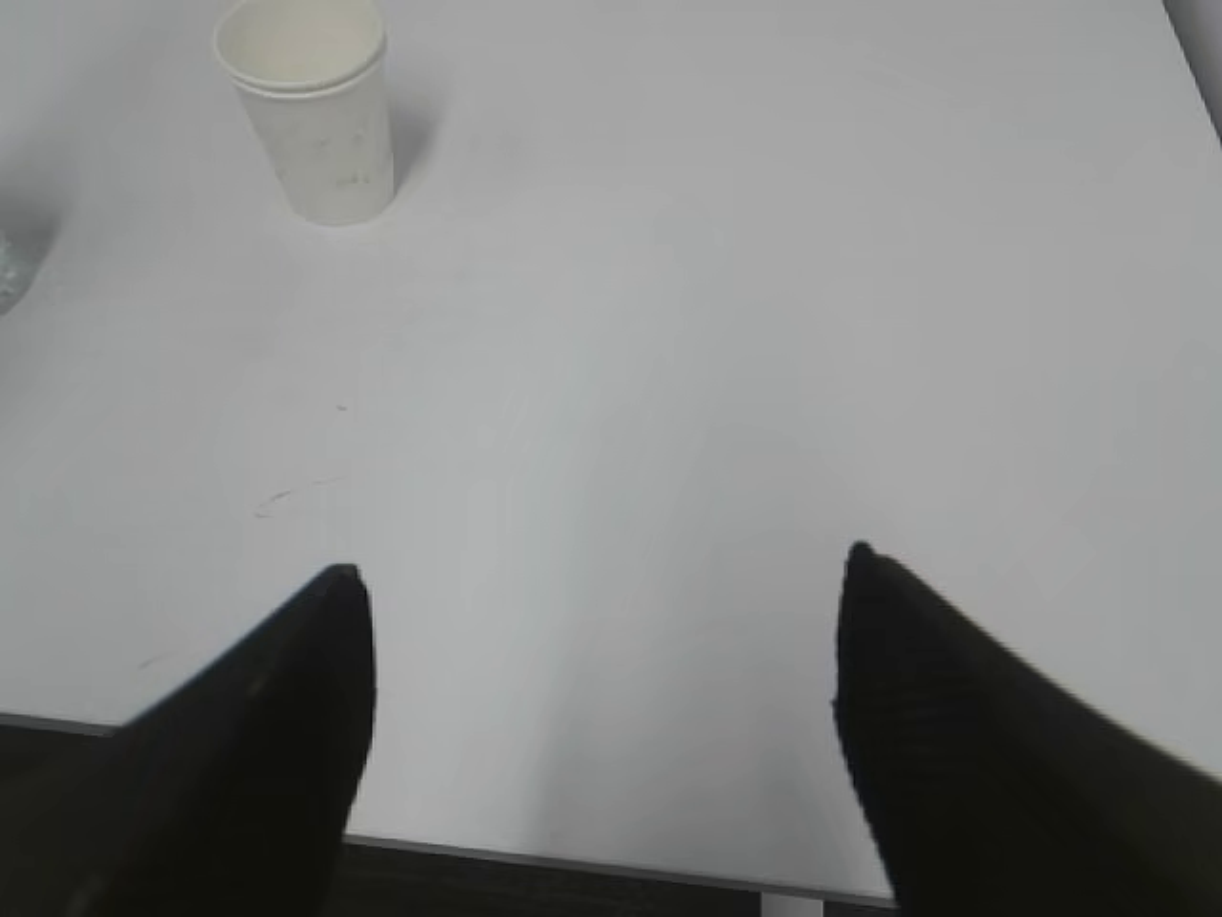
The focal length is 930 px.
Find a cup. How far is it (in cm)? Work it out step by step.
Location: (310, 106)
Edges: (247, 115), (386, 106)
Size in the image = sqrt((386 - 247)^2 + (115 - 106)^2) = 139 px
Physical size ≈ 5.9 cm
Depth = focal length * physical size / size in the image = 930 * 5.9 / 139 = 39.5 cm
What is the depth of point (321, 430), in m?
0.394
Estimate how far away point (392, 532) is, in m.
0.368
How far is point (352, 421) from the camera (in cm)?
39.7
